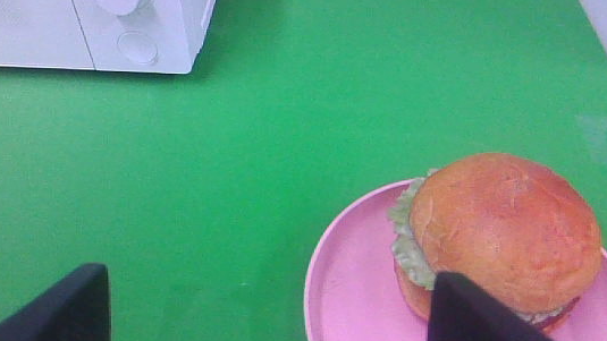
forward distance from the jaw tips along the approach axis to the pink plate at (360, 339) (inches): 8
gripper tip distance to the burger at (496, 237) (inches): 9
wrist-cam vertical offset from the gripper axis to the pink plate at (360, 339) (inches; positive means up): -6
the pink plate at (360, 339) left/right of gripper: right
